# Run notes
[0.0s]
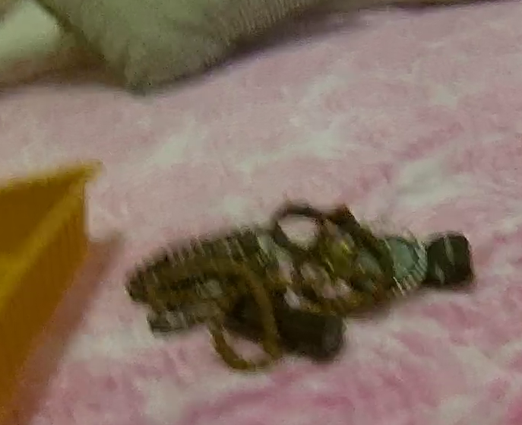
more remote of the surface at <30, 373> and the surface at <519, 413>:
The surface at <30, 373>.
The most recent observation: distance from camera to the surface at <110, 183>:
22.8 inches.
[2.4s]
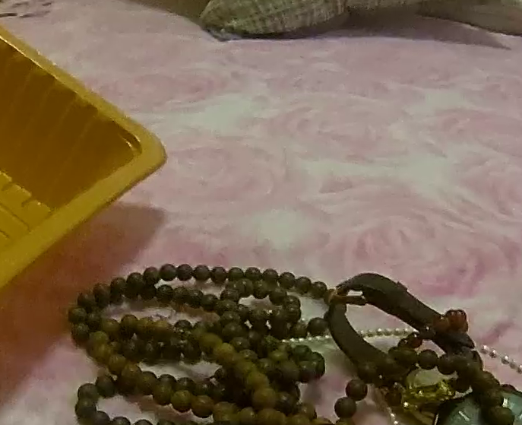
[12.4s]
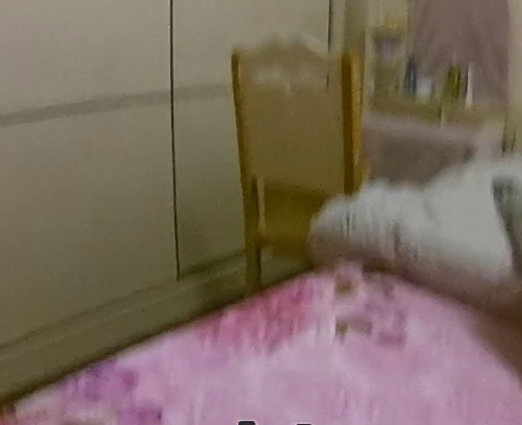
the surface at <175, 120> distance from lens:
72.6 inches.
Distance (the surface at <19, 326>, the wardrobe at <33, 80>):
27.9 inches.
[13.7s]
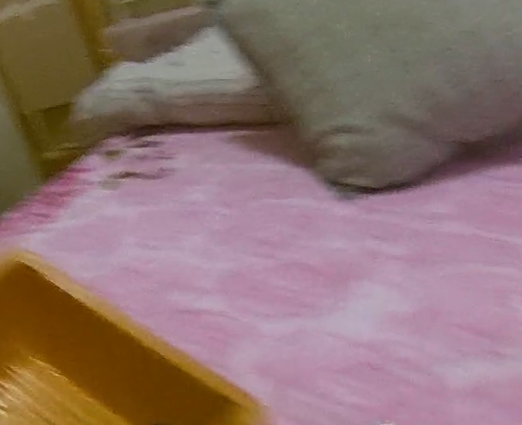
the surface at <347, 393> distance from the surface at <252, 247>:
9.7 inches.
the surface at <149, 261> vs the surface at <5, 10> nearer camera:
The surface at <149, 261>.
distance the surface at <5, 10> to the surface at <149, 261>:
43.6 inches.
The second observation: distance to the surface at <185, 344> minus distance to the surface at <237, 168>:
-5.9 inches.
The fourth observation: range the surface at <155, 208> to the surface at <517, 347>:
19.7 inches.
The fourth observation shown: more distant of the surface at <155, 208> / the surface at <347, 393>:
The surface at <155, 208>.
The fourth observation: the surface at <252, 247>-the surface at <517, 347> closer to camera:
The surface at <517, 347>.
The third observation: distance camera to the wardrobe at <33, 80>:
56.6 inches.
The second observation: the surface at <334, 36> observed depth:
26.1 inches.
